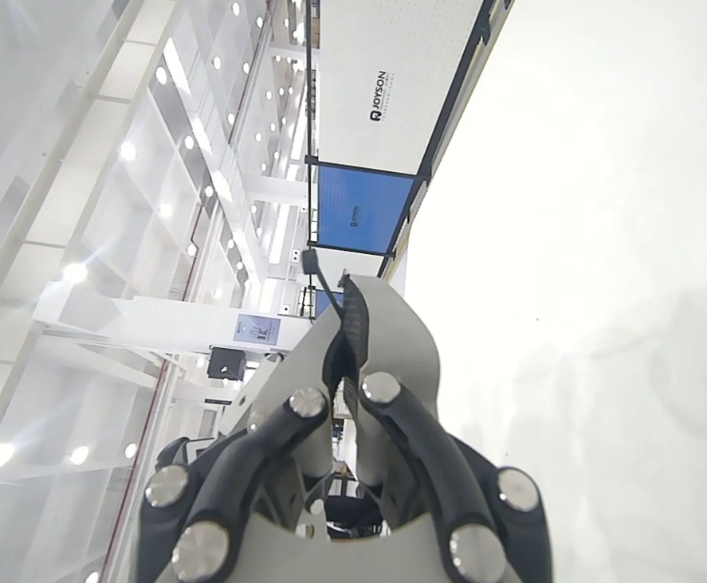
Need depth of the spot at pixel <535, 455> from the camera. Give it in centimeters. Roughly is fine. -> 21 centimeters.
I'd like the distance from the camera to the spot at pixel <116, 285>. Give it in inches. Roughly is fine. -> 225 inches.
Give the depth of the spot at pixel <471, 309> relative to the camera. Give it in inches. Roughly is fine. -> 13 inches.
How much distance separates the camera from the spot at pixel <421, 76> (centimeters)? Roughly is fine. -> 231 centimeters.
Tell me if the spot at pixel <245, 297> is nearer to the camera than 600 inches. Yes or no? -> Yes.
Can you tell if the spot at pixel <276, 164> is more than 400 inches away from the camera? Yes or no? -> No.
